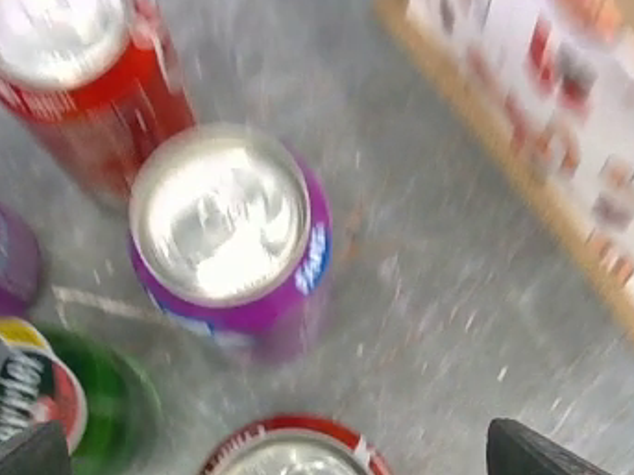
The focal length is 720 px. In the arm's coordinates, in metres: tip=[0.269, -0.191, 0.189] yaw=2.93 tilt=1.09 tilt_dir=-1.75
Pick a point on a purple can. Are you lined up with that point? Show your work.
Purple can: at (230, 217)
Going straight down, the gripper lands at: (287, 454)
Gap right in the picture: about -0.016 m
Gap up in the picture: about 0.071 m
Picture right, in the arm's axes = (cos(yaw), sin(yaw)) = (cos(2.93), sin(2.93)) = (-0.978, 0.210)
Picture up, in the arm's axes = (-sin(yaw), cos(yaw)) = (-0.210, -0.978)
Move = gap right * picture right + gap up * picture up = -0.016 * (-0.978, 0.210) + 0.071 * (-0.210, -0.978) = (0.001, -0.073) m
Goal = tip + move = (0.269, -0.191) + (0.001, -0.073) = (0.270, -0.264) m
Length of the move = sqrt(0.001^2 + (-0.073)^2) = 0.073 m
Lined up (within 0.02 m)? 0.073 >= 0.02, so no
